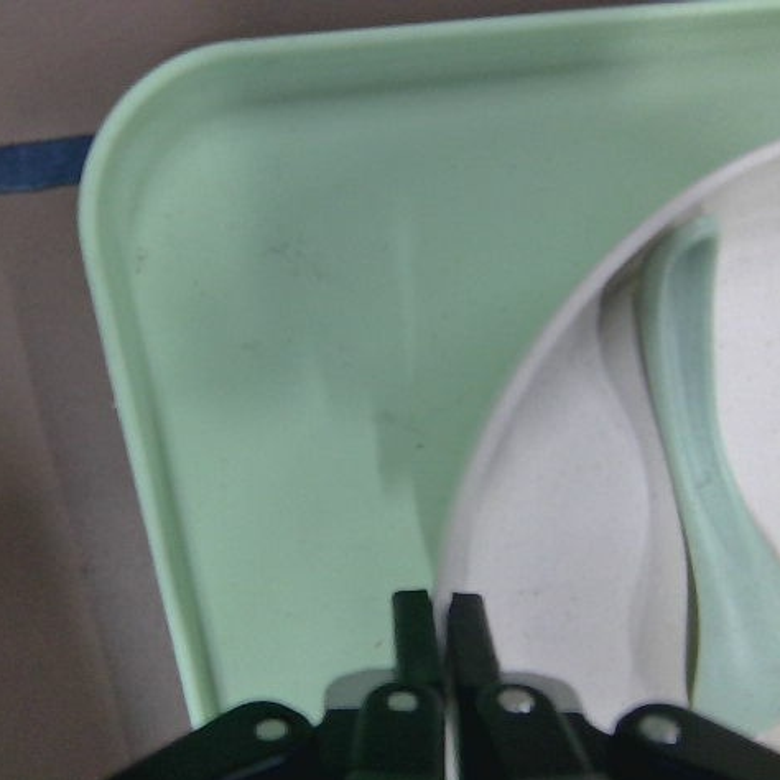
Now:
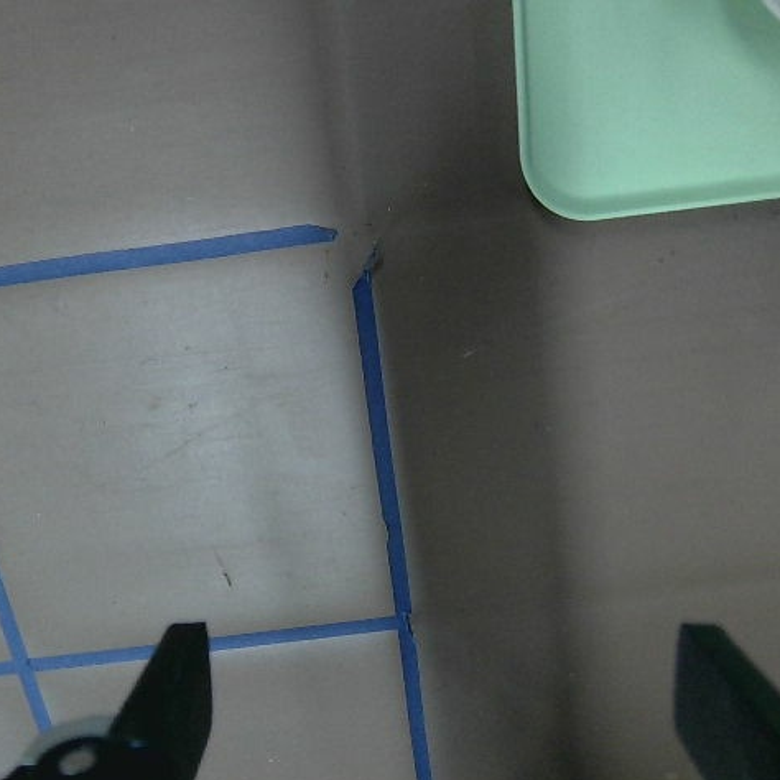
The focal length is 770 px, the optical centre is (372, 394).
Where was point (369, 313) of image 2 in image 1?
out of view
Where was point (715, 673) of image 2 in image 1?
on the gripper
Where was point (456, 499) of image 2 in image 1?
out of view
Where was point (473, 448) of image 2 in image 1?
out of view
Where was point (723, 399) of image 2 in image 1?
out of view
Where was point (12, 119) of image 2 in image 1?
out of view
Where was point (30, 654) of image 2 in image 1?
out of view
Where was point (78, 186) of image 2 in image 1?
out of view
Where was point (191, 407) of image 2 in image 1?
out of view
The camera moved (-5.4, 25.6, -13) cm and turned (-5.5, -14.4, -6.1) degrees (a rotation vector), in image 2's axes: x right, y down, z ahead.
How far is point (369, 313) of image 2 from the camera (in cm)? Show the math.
In image 1: out of view, so can't triangulate
Depth: about 40.7 cm
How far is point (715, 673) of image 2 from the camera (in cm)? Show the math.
In image 1: it moves with the camera, so can't triangulate
Depth: about 11.7 cm
